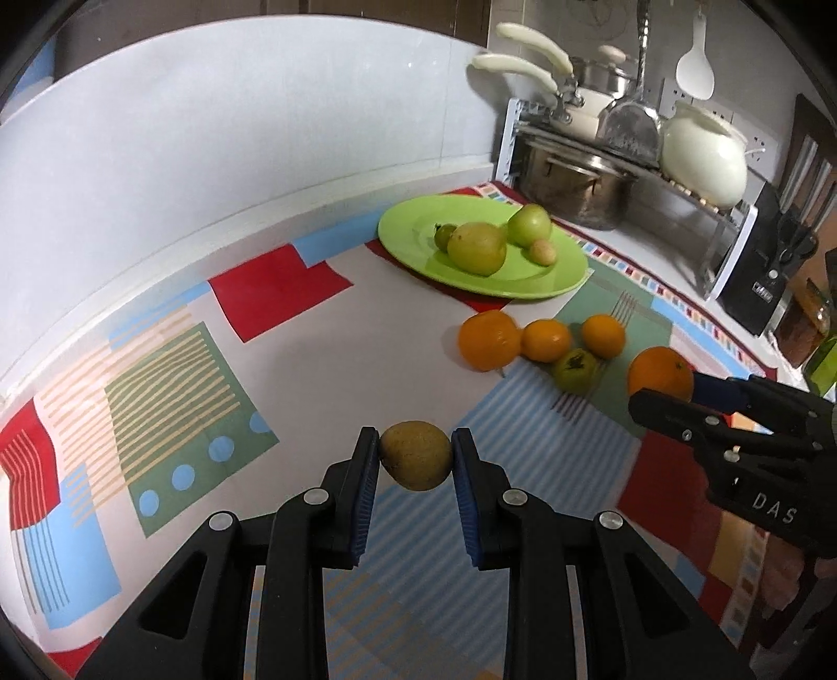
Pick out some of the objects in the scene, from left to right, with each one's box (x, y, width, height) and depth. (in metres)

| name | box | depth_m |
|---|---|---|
| green plate | [378, 195, 209, 104] | 0.312 |
| yellow-green round fruit | [380, 421, 73, 70] | 0.109 |
| yellow-green round fruit | [434, 224, 23, 29] | 0.287 |
| yellow-green round fruit | [447, 222, 59, 54] | 0.248 |
| cream enamel pot | [471, 53, 142, 88] | 0.333 |
| yellow-green round fruit | [507, 203, 45, 45] | 0.299 |
| stainless steel pot | [519, 139, 116, 91] | 0.373 |
| small brown round fruit | [528, 239, 29, 27] | 0.290 |
| yellow-green round fruit | [552, 348, 45, 48] | 0.189 |
| metal spatula | [597, 0, 63, 166] | 0.281 |

